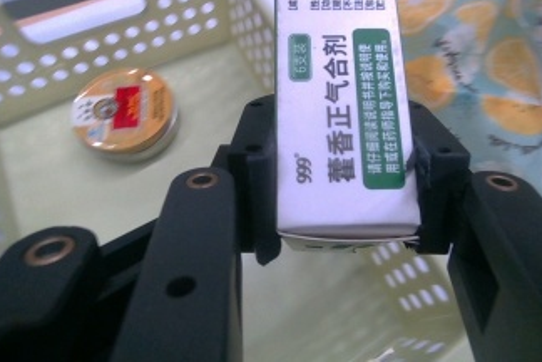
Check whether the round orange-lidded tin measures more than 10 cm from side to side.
nope
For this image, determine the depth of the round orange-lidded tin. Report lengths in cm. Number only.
25.5
